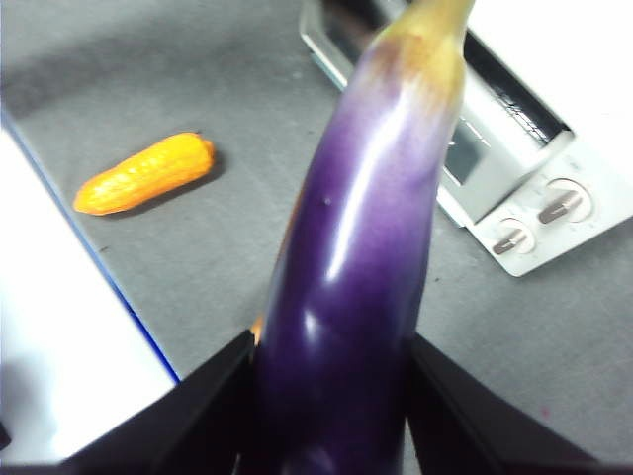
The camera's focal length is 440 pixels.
**Question:** The oven at (514, 148) — depth in cm? Tell me briefly.
**Answer:** 34.8 centimetres, roughly.

**Question:** what is distance of the eggplant at (361, 257) to the camera
Answer in cm. Tell me briefly.
**Answer:** Roughly 9.2 centimetres from the viewpoint.

**Question:** How far off is the table at (228, 238) from whoever took this picture in cm? Tell me briefly.
**Answer:** Approximately 45.0 centimetres.

**Question:** Am I right that point (429, 112) is closer to the camera than point (30, 123), or not?
**Answer:** yes

**Question:** What distance is point (347, 207) from the camera at in cm? Tell me briefly.
**Answer:** It's about 9.5 centimetres away.

**Question:** how far away is point (360, 373) from the camera in this shot
Answer in cm. Tell me briefly.
**Answer:** Looks like 8.9 centimetres.

**Question:** depth from camera for point (383, 219)
Answer in cm. Tell me briefly.
**Answer:** I'd estimate 9.4 centimetres.

